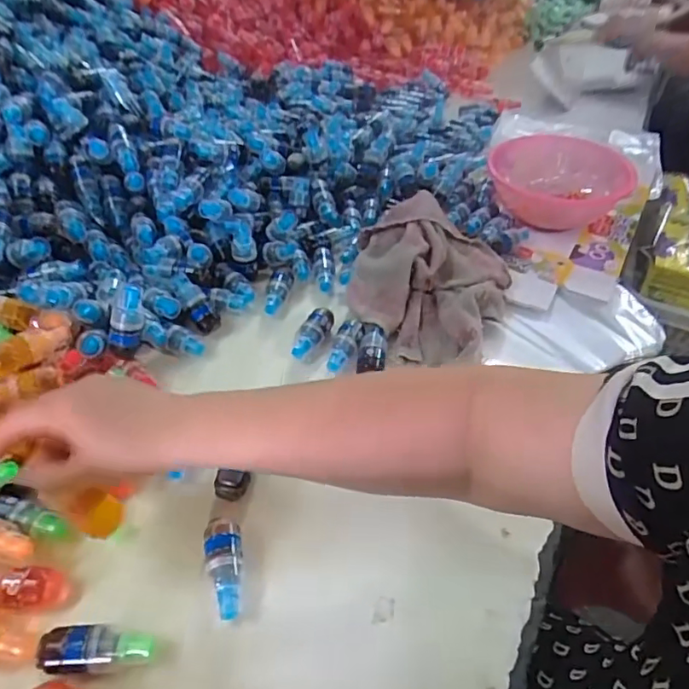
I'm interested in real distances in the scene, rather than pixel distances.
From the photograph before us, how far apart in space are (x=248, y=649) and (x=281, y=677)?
0.103 feet

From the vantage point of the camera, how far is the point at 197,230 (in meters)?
0.713

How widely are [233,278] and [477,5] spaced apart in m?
1.247

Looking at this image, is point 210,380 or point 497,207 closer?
point 210,380

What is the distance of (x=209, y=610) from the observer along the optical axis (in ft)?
1.343

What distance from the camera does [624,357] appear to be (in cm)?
61.5

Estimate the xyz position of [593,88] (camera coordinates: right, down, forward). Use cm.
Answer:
(58.1, -59.7, 123.5)

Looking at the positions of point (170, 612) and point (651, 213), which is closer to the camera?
point (170, 612)

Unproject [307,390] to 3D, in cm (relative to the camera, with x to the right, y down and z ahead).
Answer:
(-2.6, 3.3, 37.2)

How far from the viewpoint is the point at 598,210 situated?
0.775 m

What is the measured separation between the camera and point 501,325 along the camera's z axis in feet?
2.097

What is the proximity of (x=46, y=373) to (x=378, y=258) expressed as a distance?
1.269 feet

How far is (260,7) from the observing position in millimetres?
1300

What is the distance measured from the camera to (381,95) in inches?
44.84

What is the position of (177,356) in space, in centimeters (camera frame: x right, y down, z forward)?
(-18.8, 1.3, 59.9)

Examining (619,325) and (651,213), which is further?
(651,213)

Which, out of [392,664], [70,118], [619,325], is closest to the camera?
[392,664]

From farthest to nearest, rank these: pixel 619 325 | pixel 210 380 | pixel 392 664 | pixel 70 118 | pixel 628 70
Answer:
pixel 628 70
pixel 70 118
pixel 619 325
pixel 210 380
pixel 392 664

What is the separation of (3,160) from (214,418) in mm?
564

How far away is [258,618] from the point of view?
409 millimetres

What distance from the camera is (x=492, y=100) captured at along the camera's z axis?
113.9 cm

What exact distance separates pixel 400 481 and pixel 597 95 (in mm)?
1227

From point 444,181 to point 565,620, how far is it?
23.68 inches
